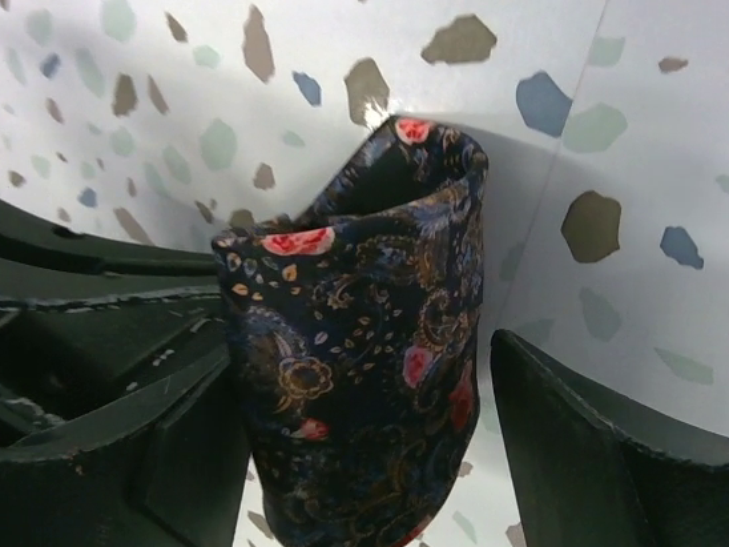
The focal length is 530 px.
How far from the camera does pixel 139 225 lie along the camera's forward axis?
0.234 meters

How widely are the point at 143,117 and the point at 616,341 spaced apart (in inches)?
7.24

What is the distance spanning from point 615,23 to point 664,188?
0.038 meters

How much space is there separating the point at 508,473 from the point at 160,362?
0.121 m

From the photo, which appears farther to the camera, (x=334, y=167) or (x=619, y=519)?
(x=334, y=167)

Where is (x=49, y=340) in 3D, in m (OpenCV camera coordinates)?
(-0.091, 0.019, 0.152)

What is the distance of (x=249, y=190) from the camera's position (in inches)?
7.41

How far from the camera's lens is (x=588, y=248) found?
132 mm

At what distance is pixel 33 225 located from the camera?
162 mm

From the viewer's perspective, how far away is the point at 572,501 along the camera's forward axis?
0.085 metres

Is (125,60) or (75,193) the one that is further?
(75,193)

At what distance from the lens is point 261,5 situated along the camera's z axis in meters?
0.155

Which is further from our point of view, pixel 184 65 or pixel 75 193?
pixel 75 193

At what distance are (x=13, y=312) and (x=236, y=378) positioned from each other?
0.238 feet

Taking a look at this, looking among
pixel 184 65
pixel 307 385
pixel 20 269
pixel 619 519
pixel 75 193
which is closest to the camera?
pixel 619 519

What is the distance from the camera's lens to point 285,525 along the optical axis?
0.377 feet

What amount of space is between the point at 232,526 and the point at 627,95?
131 millimetres

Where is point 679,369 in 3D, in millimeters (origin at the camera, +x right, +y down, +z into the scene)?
(81, 25, 131)

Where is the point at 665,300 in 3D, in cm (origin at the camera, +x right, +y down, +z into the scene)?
(7.5, 0.7, 12.6)

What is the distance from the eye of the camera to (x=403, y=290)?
0.102 m

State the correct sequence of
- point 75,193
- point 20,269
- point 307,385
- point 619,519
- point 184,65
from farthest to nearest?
point 75,193, point 184,65, point 20,269, point 307,385, point 619,519

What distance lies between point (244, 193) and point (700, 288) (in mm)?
145

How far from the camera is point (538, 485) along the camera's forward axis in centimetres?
10.4
